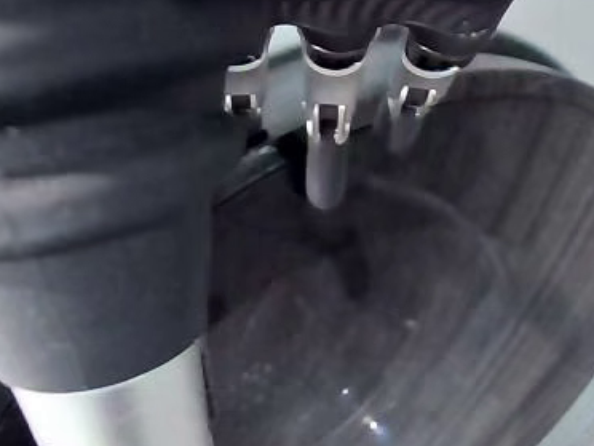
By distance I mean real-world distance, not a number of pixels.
Operator: Measure the point at <24, 390> to the point at <3, 338>, straight line. Roughly is fine.
Robot: 1 centimeter
Operator: Measure the point at <144, 333> to the point at <259, 254>, straight line. Roughly is fine.
Robot: 10 centimeters
Operator: Measure the point at <23, 197> to the point at <233, 288>, straight line. Roughly is fine.
Robot: 12 centimeters
Operator: Is the point at <259, 254> farther from the camera than the point at <24, 390>, or is it the other way around?
Robot: the point at <259, 254>
Operator: What's the camera depth reading for the point at <3, 338>? Roughly is fine.
Robot: 6 centimeters
Operator: Check which of the point at <23, 197> and the point at <233, 288> is farther from the camera.
Robot: the point at <233, 288>
Operator: am i right that the point at <518, 119> is further from camera than the point at <144, 333>
Robot: yes
